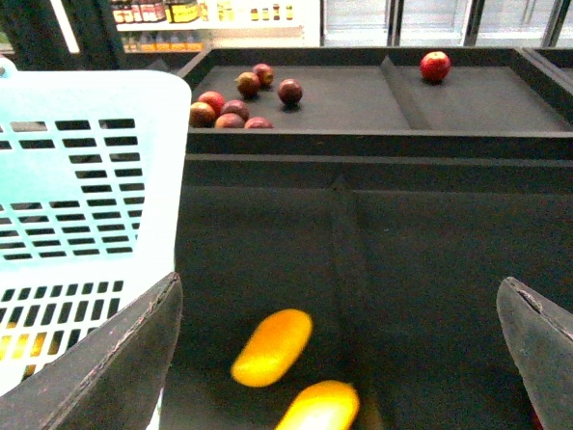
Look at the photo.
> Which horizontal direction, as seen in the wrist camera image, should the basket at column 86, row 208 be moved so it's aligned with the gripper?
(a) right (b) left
(a) right
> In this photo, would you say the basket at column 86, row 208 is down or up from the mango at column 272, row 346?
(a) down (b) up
(b) up
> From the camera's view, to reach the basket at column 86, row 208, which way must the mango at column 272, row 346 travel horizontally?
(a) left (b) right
(a) left
